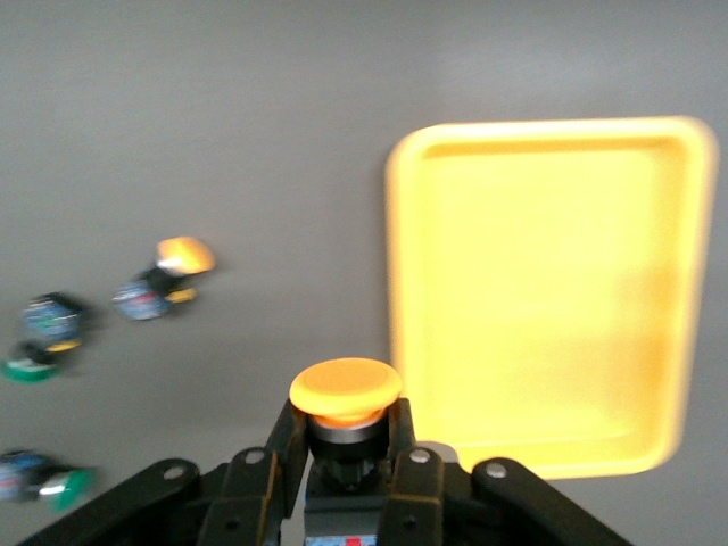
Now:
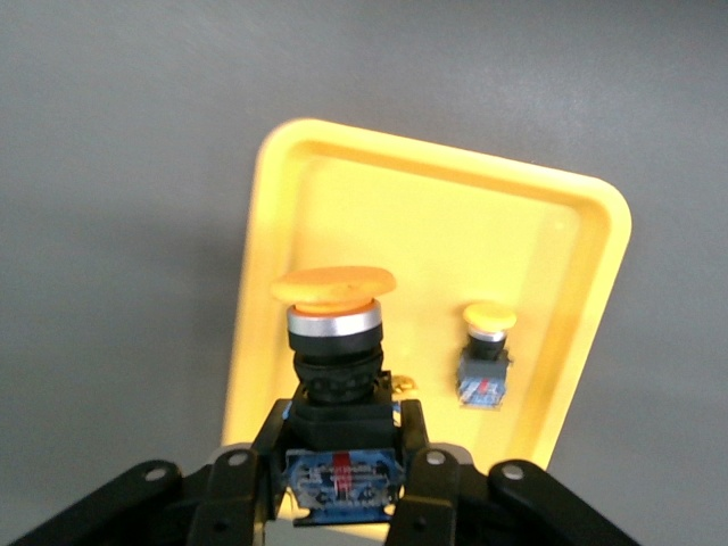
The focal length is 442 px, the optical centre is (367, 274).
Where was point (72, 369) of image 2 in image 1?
[236, 407]
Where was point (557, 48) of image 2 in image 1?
[609, 22]
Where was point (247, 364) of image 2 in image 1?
[406, 354]
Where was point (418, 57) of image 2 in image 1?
[497, 56]
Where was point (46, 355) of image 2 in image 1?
[210, 401]
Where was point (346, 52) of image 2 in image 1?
[436, 66]
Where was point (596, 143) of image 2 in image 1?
[656, 92]
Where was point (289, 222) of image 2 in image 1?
[416, 221]
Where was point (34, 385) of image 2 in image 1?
[203, 432]
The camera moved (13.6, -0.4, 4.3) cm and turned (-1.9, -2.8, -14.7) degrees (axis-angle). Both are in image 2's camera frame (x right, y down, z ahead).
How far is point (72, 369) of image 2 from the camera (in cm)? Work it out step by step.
In image 1: (236, 407)
Lens distortion: small
Corrected for the turn = (236, 407) rotated by (1.9, 2.8, 14.7) degrees = (233, 356)
Parallax in x = 233 − 72 = 161 px
Pixels from centre = 233 − 367 = -134 px
Depth = (focal length × move right − pixels from centre × move ahead) / parallax = (442 × 13.6 − (-134) × 4.3) / 161 = (6011.2 − (-576.2)) / 161 = 6587.4 / 161 = 40.9 cm
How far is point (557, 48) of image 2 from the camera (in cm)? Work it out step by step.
In image 1: (609, 22)
Lens distortion: small
Corrected for the turn = (609, 22) rotated by (1.9, 2.8, 14.7) degrees = (704, 70)
Parallax in x = 704 − 557 = 147 px
Pixels from centre = 704 − 367 = 337 px
Depth = (focal length × move right − pixels from centre × move ahead) / parallax = (442 × 13.6 − 337 × 4.3) / 147 = (6011.2 − 1449.1) / 147 = 4562.1 / 147 = 31.0 cm
